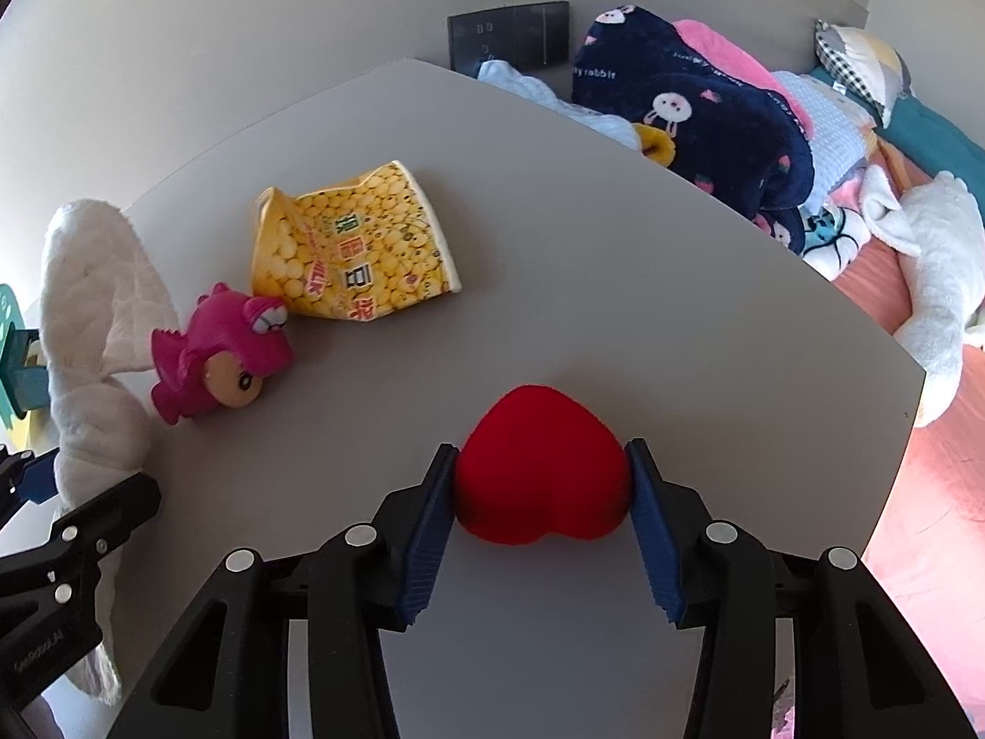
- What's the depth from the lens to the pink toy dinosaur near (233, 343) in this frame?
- Roughly 11.2 centimetres
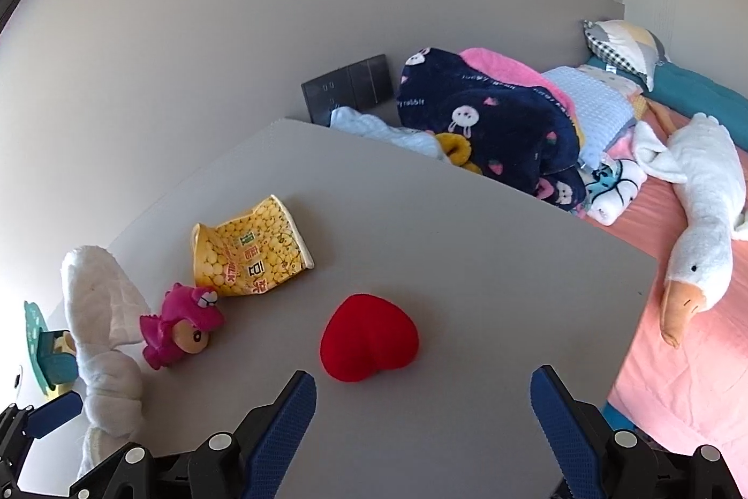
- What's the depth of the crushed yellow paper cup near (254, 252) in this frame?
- Roughly 20.6 centimetres
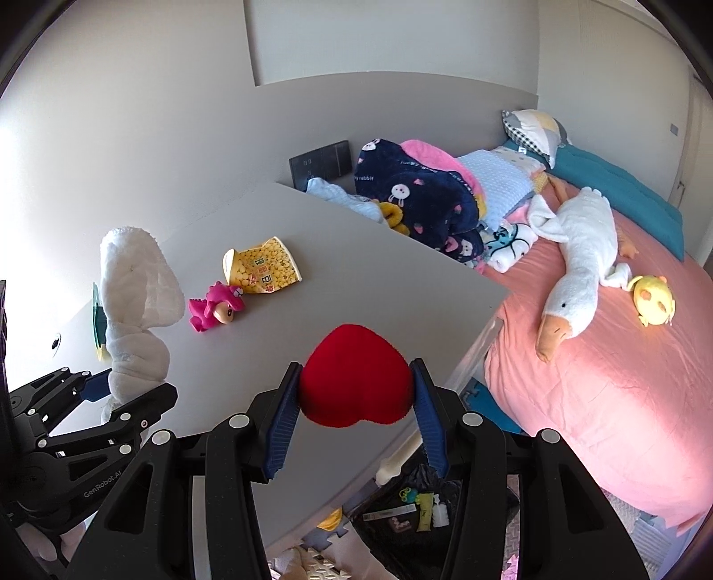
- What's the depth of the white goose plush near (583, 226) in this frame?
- Roughly 62.1 centimetres
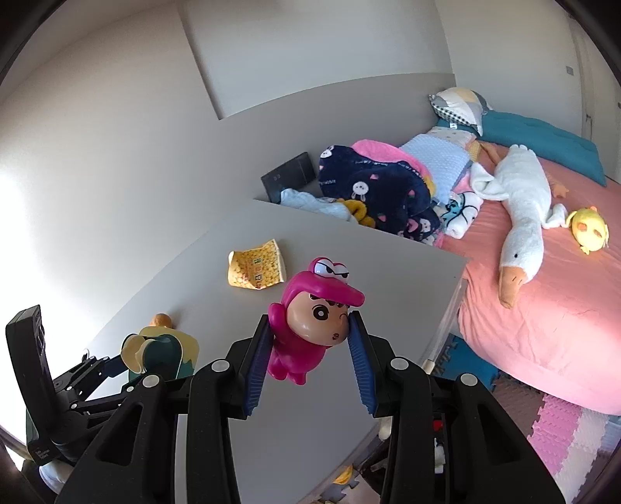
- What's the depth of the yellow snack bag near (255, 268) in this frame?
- Roughly 34.6 centimetres
